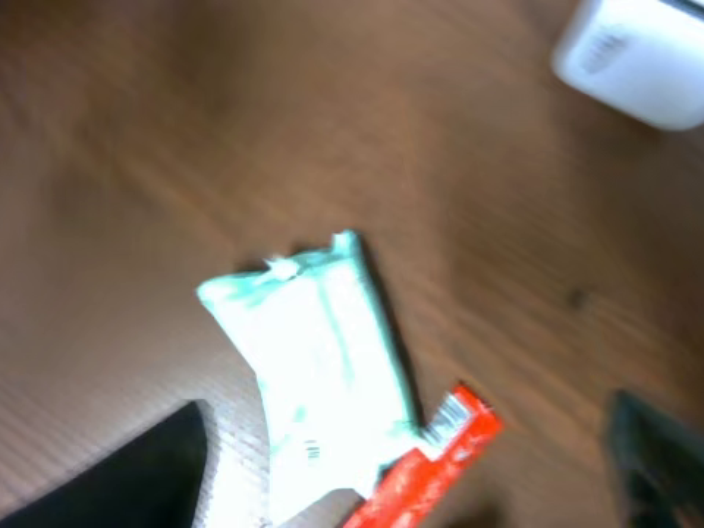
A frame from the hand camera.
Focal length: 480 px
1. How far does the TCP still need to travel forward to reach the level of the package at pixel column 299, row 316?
134 millimeters
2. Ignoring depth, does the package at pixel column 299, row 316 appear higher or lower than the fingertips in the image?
higher
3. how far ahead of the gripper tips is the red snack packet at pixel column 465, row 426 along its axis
127 millimeters
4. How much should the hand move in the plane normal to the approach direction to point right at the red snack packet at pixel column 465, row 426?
right: 37 millimeters, down: 118 millimeters
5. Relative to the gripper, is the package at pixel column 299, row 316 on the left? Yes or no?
yes
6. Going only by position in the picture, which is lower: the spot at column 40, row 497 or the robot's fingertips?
the spot at column 40, row 497
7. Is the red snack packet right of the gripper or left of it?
right
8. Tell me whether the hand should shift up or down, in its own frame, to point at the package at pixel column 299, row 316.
down
